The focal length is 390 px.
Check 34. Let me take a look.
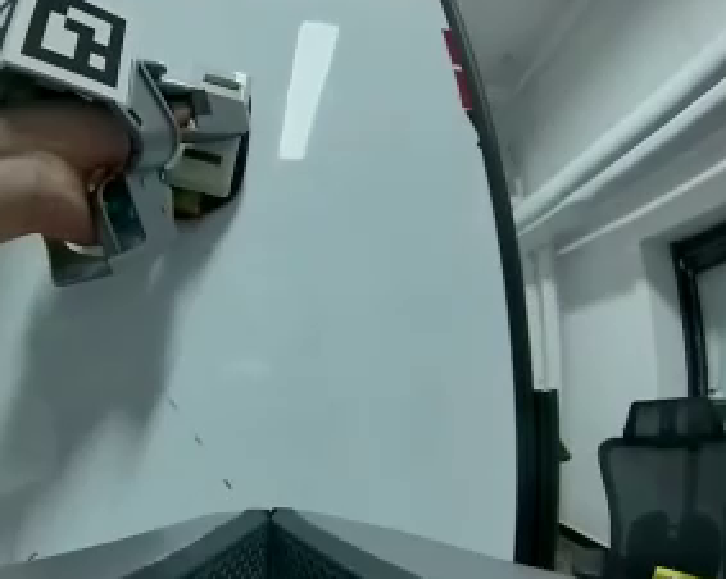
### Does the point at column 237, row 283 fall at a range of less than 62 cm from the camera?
yes

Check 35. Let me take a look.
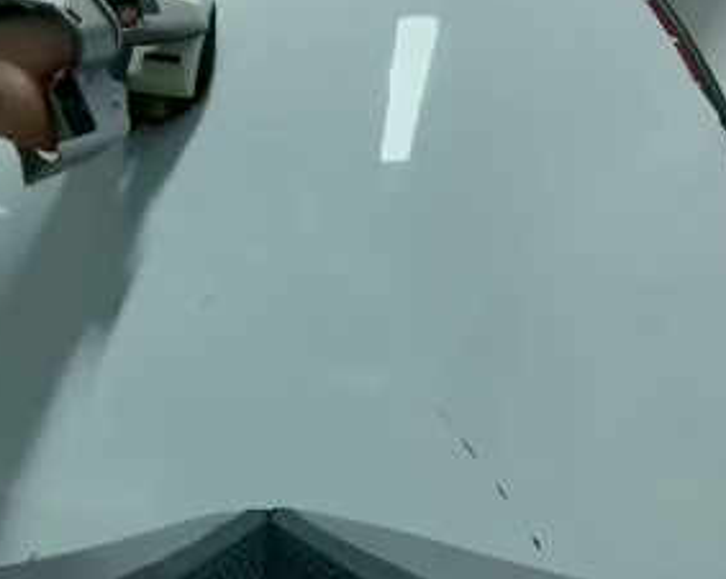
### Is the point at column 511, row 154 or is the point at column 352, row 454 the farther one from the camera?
point at column 511, row 154

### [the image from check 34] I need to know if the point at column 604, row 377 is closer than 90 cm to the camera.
no

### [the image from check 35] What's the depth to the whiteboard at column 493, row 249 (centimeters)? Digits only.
27.0

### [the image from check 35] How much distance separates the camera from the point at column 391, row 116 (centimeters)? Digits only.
29.6

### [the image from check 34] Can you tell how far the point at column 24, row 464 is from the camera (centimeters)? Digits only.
22.6

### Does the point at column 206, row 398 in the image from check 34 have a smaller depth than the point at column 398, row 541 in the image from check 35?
no

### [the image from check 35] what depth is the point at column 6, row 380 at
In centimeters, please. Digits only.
24.0

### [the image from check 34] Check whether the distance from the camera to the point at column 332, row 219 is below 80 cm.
yes

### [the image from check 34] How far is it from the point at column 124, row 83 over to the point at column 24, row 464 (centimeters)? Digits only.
30.7

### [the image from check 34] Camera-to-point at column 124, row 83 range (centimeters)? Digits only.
16.2

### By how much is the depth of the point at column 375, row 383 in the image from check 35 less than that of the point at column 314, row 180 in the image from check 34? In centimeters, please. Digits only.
9.5

